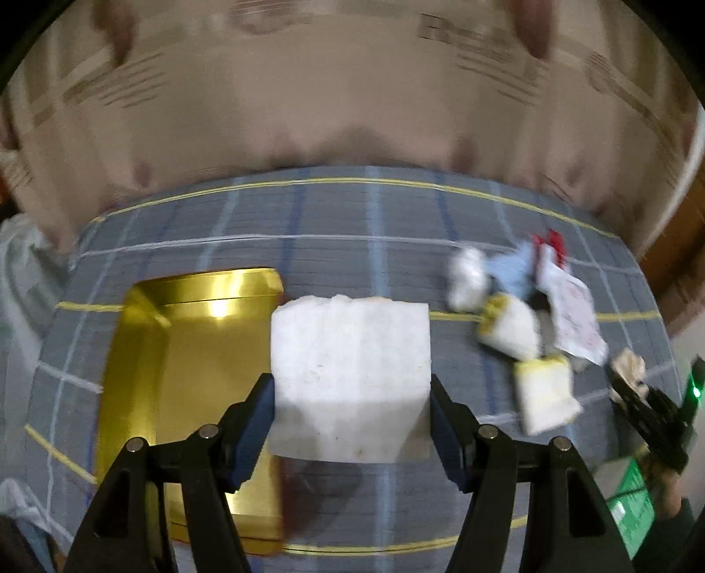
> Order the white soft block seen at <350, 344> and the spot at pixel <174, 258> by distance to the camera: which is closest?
Going with the white soft block seen at <350, 344>.
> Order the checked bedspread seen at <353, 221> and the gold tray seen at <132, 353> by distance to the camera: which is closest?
Going with the gold tray.
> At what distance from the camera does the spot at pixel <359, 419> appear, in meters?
About 0.10m from the camera.
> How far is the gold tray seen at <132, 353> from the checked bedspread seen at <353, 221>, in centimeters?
Estimated: 30cm.
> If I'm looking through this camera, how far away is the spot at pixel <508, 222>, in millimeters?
Looks like 351mm.
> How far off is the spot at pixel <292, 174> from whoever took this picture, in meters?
The depth is 0.37m.
